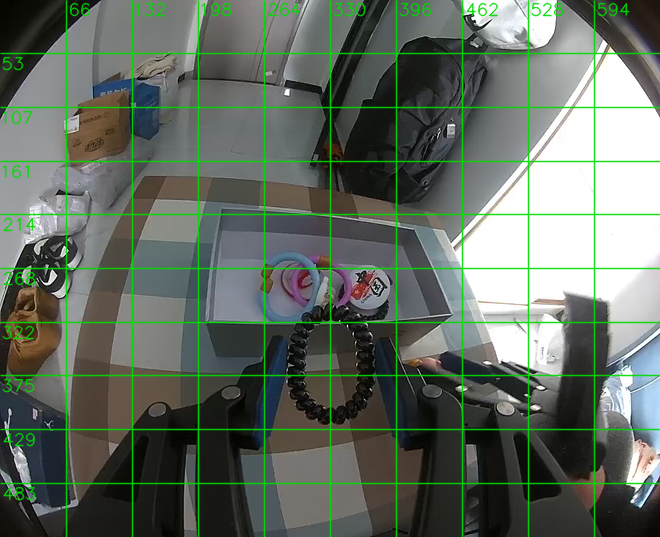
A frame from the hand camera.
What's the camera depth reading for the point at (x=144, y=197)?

227 millimeters

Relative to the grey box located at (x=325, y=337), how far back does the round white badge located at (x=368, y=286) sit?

60 millimeters

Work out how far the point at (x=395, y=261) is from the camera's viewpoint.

265 millimeters

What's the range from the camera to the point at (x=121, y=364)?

138 millimeters

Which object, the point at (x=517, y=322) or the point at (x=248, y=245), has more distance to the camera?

the point at (x=517, y=322)

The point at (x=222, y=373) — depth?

169 millimeters

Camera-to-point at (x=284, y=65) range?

1616 millimeters

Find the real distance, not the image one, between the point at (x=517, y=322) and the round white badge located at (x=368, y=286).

1218 millimeters

